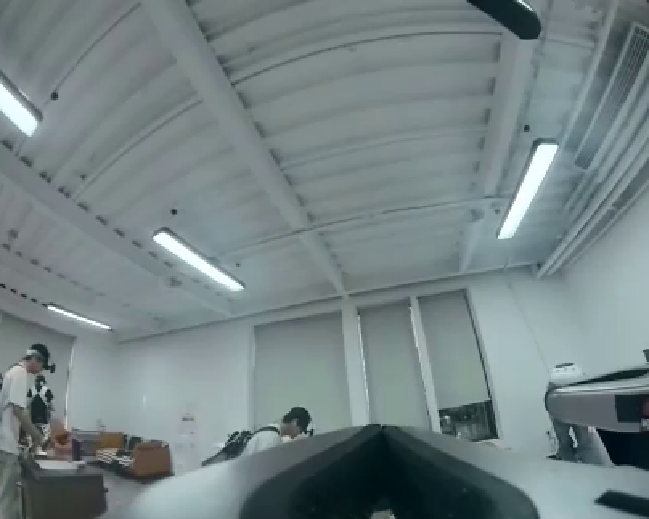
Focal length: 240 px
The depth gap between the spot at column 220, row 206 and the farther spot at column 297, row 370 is 113cm.
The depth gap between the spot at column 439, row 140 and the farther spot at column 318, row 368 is 164cm.
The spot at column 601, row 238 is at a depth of 186cm.
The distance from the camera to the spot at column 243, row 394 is 345cm.
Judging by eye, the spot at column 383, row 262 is 327cm from the camera.
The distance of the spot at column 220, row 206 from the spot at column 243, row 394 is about 280cm.
